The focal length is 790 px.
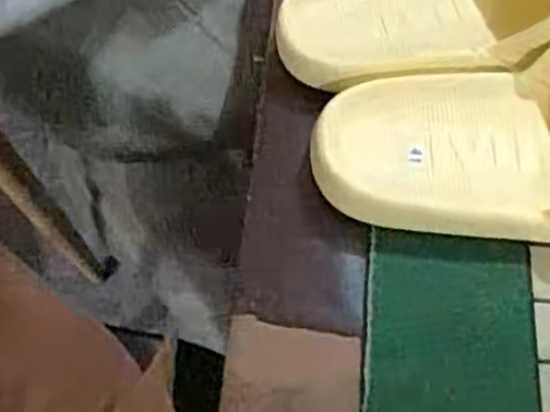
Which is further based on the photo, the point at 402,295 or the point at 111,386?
the point at 402,295

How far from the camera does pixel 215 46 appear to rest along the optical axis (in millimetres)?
630

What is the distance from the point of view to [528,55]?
1.437 feet

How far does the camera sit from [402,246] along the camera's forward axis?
422mm

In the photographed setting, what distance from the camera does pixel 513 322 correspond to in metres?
0.40

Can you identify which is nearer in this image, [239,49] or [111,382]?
[111,382]

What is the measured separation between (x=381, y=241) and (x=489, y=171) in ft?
0.23

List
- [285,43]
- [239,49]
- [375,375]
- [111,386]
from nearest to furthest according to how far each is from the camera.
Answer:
[111,386]
[375,375]
[285,43]
[239,49]

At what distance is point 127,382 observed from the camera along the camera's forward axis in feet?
1.12

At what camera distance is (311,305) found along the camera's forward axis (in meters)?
0.41

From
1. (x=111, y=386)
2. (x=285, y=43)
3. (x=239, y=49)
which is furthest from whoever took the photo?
(x=239, y=49)

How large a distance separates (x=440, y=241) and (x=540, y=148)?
0.08 meters

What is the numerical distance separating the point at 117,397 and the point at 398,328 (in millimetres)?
145

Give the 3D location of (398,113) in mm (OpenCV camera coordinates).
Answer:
(69, -51, 434)

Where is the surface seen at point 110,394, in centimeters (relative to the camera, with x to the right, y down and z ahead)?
(-6.6, 7.5, 33.5)

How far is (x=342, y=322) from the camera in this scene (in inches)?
16.10

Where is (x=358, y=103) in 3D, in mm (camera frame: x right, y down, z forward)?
(46, -57, 433)

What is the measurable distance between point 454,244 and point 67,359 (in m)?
0.20

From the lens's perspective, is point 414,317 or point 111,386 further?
point 414,317

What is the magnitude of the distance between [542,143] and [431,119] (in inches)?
2.44

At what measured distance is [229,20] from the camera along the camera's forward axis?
2.044 ft

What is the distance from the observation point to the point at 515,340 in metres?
0.40

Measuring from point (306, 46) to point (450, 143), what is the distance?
10.0 centimetres
